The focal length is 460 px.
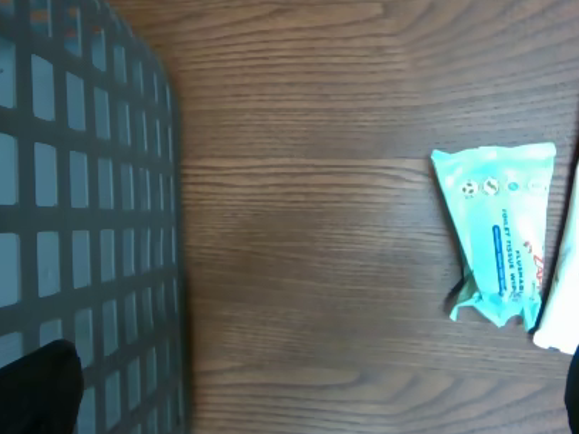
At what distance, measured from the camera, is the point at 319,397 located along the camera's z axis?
36.2 centimetres

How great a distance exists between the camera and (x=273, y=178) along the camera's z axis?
0.368m

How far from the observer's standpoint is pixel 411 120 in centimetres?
34.6

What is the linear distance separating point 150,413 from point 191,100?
0.772 ft

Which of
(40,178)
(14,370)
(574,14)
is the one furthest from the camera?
(574,14)

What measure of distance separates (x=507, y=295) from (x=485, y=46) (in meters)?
0.184

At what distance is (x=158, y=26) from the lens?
0.389 meters

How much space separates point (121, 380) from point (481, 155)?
0.266 m

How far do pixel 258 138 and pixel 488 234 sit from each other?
7.39 inches

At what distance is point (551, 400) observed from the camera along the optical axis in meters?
0.326

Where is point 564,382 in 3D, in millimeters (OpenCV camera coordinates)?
(199, 119, 324)

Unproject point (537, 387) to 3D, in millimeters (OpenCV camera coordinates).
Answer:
(181, 124, 328)

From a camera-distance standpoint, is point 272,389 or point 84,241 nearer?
point 84,241

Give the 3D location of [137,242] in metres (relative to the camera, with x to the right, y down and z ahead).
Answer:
(-0.092, 0.015, 0.287)

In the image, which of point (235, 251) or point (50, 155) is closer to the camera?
point (50, 155)

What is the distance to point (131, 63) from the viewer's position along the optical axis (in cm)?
28.8

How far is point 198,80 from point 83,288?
21.8 cm

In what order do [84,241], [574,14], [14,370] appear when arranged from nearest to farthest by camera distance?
[14,370] < [84,241] < [574,14]

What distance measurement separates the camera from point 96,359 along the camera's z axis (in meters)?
0.229

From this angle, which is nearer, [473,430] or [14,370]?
[14,370]

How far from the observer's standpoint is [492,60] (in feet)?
1.094

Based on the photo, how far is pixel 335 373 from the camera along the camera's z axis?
0.359 meters

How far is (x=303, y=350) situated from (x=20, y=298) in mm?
231
